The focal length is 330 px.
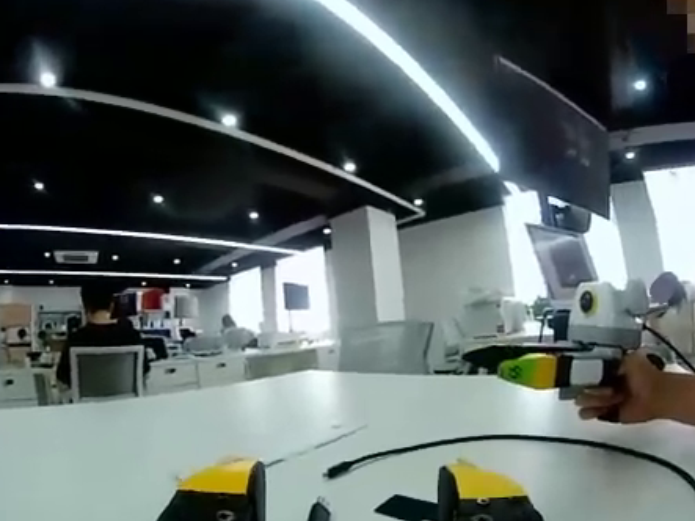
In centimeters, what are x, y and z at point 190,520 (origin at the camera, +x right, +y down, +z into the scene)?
(-4.1, 6.4, 5.8)

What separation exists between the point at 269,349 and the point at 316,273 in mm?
2999

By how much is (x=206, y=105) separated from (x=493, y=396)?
286.1 cm

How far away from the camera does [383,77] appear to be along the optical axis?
2413mm

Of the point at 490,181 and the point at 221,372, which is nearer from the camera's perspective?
the point at 221,372

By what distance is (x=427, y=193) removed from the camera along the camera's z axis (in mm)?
4514

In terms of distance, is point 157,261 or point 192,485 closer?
point 192,485

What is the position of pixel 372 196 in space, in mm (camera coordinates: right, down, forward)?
(345, -883, 4540)

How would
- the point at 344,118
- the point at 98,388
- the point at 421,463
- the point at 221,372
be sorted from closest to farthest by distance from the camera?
1. the point at 421,463
2. the point at 98,388
3. the point at 221,372
4. the point at 344,118

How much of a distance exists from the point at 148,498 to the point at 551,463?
1.317ft

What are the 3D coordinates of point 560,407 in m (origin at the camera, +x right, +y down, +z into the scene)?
(0.330, 0.211, 0.394)

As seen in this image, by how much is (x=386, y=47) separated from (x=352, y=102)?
1.026 meters

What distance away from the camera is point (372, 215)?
452.0 cm

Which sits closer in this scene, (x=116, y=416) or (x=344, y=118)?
(x=116, y=416)

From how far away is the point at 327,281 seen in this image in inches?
225.93

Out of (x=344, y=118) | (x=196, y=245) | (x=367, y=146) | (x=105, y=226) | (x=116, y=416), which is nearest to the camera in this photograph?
(x=116, y=416)

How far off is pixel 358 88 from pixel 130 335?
2.453 metres

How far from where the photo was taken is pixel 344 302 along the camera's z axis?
4.502 m

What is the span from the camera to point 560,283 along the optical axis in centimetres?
74.7

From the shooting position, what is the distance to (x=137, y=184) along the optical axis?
329.8 cm

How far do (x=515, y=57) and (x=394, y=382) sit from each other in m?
2.550

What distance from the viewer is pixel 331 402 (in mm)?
636

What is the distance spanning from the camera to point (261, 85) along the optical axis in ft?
7.693
